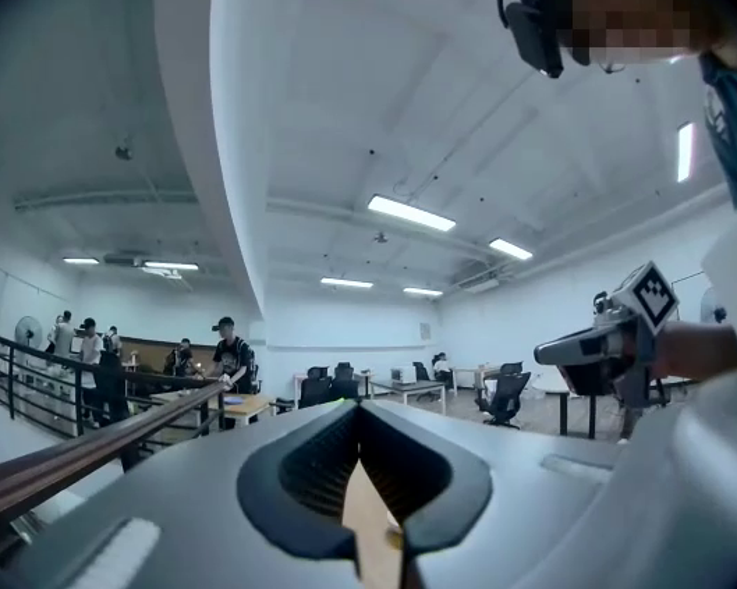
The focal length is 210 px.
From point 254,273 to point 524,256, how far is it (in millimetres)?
4727

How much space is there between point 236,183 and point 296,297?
4521 mm

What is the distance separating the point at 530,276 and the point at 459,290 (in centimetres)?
205.8

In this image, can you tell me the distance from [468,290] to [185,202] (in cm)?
642.8

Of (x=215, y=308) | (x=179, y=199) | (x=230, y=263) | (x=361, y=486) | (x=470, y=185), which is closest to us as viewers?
(x=361, y=486)

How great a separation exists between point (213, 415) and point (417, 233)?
4.05 meters

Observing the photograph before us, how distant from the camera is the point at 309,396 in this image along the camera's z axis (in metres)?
2.32

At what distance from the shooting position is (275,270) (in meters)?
5.12

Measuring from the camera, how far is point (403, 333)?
633.3 cm

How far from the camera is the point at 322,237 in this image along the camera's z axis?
4049 mm

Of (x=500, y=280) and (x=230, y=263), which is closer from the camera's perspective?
(x=230, y=263)

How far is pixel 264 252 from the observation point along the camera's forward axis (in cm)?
369.2

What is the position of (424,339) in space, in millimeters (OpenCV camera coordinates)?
(1793, 1425, 6530)

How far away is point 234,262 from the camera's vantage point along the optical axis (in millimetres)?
1891

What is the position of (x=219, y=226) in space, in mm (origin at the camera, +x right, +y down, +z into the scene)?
(-1100, -517, 1310)

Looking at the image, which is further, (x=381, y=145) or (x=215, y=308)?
(x=215, y=308)

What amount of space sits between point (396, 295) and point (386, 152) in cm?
461.9

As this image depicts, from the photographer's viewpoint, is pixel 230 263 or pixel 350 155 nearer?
pixel 230 263

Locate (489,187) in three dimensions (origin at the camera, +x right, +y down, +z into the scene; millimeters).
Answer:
(2001, -1765, 2993)

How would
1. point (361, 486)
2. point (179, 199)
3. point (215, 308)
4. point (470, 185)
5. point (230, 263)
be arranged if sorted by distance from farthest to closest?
point (215, 308), point (470, 185), point (179, 199), point (230, 263), point (361, 486)

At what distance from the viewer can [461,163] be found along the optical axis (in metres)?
2.59

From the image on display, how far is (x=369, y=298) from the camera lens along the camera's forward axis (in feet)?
20.52

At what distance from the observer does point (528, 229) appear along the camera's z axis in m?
3.99
